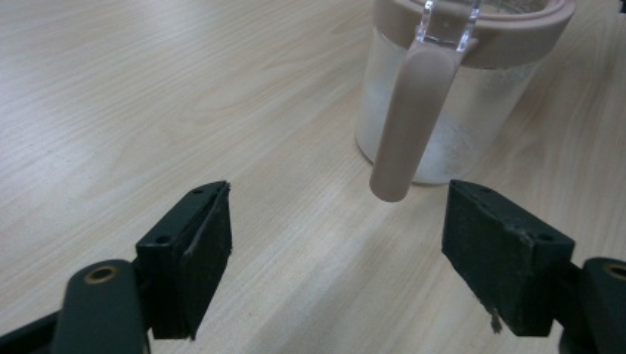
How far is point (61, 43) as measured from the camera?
0.933ft

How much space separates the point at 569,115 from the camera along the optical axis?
0.23 m

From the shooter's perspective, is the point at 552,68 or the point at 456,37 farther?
the point at 552,68

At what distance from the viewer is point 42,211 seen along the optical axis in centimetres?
17.0

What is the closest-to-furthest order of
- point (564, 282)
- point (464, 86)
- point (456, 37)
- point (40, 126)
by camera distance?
point (564, 282) < point (456, 37) < point (464, 86) < point (40, 126)

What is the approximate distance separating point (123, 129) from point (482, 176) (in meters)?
0.23

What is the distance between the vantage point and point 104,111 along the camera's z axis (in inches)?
8.86

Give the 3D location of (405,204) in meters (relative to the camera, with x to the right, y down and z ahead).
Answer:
(0.051, 0.015, 0.179)

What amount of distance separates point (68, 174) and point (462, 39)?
8.45 inches

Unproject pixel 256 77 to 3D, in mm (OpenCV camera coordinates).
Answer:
(-46, -80, 256)

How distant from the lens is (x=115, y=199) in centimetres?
17.6

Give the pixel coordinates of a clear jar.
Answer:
[449, 111]

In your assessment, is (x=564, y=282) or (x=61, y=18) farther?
(x=61, y=18)

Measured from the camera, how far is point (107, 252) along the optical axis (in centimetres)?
15.6

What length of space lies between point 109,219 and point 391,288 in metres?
0.15

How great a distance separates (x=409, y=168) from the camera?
5.23 inches

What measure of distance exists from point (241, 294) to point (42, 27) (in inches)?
13.27

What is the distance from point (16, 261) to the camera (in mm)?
152

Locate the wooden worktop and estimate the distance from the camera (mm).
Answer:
(149, 96), 237 mm
